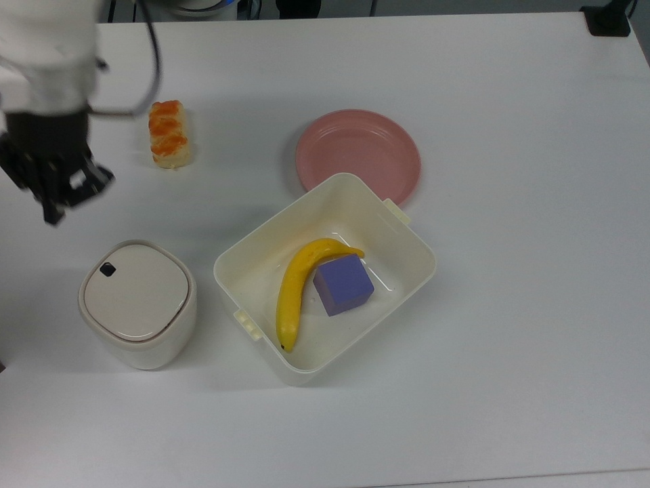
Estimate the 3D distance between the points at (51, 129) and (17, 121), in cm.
2.8
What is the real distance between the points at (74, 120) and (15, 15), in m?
0.11
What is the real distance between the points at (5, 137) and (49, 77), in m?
0.14
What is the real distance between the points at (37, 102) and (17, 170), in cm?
14.1
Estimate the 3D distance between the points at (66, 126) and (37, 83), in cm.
5.7
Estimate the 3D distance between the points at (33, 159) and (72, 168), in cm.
3.9
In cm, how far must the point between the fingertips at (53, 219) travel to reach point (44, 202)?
3.7
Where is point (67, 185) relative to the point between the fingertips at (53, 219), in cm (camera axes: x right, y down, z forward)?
2.6, -3.4, -3.7
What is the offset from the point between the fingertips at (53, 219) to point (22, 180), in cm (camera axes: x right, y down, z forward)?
-1.7, -3.7, -5.0
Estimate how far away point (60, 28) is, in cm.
44.6
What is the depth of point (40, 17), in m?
0.43
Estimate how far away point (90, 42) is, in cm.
47.7
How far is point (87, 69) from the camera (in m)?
0.49
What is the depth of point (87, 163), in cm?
58.2
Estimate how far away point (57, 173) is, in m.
0.57
